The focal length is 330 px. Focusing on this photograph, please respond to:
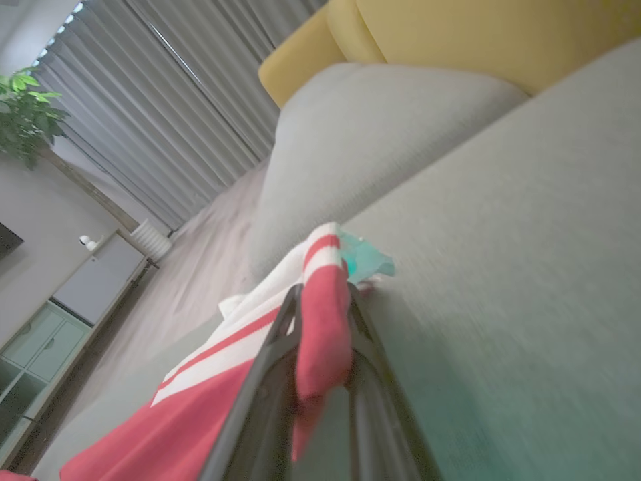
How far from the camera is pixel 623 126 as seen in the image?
0.23 metres

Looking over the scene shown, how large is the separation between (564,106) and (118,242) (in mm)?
3119

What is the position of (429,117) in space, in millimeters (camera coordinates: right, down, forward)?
(177, -200, 554)

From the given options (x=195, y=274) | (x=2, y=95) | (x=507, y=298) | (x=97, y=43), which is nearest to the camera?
(x=507, y=298)

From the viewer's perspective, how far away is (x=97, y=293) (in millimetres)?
2292

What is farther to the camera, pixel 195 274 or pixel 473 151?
pixel 195 274

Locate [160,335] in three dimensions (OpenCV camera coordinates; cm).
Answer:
(-83.8, 49.5, 167.9)

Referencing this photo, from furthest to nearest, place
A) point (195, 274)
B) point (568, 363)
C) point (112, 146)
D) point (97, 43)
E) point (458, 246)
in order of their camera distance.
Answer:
1. point (112, 146)
2. point (97, 43)
3. point (195, 274)
4. point (458, 246)
5. point (568, 363)

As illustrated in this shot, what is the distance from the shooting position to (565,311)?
0.512 ft

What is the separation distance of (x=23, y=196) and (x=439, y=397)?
349.7 centimetres

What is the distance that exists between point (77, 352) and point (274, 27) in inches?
121.39

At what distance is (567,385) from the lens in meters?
0.13

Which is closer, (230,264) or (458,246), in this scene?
(458,246)

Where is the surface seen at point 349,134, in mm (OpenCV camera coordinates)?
(62, -225, 723)

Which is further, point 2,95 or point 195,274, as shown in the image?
point 2,95

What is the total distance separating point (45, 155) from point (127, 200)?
0.93 meters

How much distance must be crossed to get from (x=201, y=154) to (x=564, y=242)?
3826mm

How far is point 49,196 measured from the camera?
2803mm

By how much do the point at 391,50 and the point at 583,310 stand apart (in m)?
1.26

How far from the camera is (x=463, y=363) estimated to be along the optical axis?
0.549 ft

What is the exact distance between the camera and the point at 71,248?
2705 millimetres

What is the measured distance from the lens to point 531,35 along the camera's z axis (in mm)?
460

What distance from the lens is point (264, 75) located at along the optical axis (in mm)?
2606
